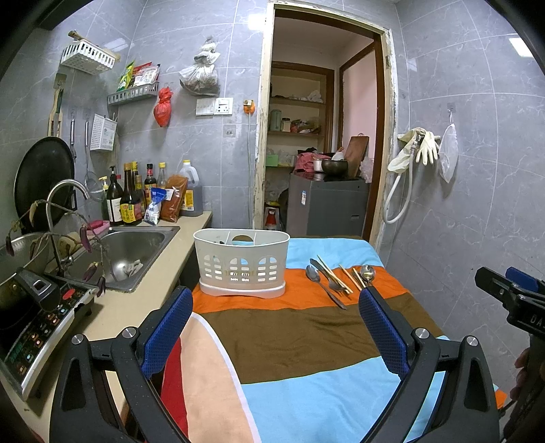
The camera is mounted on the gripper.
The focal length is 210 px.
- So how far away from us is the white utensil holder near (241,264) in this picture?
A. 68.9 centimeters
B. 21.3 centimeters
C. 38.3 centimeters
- C.
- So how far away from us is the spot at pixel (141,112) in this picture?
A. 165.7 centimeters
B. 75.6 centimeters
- B.
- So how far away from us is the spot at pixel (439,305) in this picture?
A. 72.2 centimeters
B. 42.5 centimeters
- A.
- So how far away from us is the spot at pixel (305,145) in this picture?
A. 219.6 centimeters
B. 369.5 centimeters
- A.
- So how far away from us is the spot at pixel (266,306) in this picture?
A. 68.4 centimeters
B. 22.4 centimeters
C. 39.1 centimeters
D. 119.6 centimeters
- C.
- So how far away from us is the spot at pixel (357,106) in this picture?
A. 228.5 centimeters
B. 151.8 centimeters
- B.
